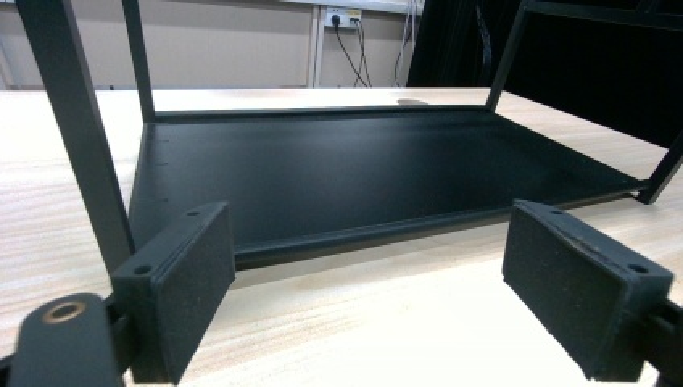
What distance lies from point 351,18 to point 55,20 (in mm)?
1469

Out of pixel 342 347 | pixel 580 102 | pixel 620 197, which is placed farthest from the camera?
pixel 580 102

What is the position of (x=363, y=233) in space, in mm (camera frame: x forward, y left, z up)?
(169, -11, -19)

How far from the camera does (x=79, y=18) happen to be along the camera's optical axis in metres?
1.105

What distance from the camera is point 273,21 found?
1.290 metres

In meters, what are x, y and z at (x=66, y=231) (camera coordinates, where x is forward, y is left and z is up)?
(0.166, 0.131, -0.018)

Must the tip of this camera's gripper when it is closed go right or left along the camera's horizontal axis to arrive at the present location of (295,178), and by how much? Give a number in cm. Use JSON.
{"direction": "left", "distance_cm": 3.7}

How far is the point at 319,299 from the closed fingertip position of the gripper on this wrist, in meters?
0.049

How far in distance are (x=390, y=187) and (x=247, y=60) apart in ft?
4.211

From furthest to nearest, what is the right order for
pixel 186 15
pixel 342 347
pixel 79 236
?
pixel 186 15 > pixel 79 236 > pixel 342 347

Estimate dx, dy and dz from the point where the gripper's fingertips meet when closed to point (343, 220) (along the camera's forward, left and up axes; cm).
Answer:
(6.7, 0.8, -0.6)

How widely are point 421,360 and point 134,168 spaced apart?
0.204 meters

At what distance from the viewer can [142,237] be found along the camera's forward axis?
0.487 ft

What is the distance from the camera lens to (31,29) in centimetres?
8.3

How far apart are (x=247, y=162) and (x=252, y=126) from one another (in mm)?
60

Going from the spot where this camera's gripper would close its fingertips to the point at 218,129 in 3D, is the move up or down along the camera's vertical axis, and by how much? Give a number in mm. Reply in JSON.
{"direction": "up", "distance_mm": 56}

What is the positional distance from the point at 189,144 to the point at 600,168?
1.036ft

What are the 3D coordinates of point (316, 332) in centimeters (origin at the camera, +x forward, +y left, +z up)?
(12.8, 0.9, -5.1)

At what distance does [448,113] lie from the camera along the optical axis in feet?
1.186

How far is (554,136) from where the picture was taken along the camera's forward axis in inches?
14.98

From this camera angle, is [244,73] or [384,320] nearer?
[384,320]

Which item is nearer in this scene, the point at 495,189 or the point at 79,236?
the point at 79,236

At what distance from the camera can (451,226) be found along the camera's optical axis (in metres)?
0.189

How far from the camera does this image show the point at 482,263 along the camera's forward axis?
0.174 meters

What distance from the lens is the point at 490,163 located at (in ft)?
0.872

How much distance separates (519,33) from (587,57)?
2.542 ft

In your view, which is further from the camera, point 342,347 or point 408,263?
point 408,263
